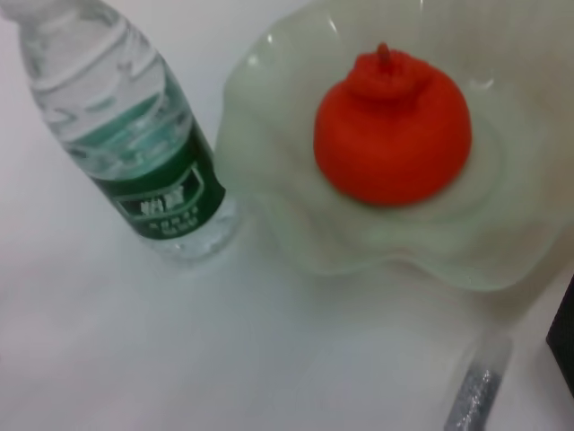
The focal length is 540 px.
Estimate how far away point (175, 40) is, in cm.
45.5
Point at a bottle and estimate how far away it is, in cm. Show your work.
Position in the image: (135, 135)
Opposite edges: (68, 154), (175, 78)
Span in the image = √((175 - 68)² + (154 - 78)²) = 131 px
Actual span ≈ 5.9 cm
Distance from the camera = focal length · actual span / span in the image = 540 · 5.9 / 131 = 24.3 cm
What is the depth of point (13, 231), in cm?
36.8
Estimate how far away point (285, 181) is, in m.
0.301
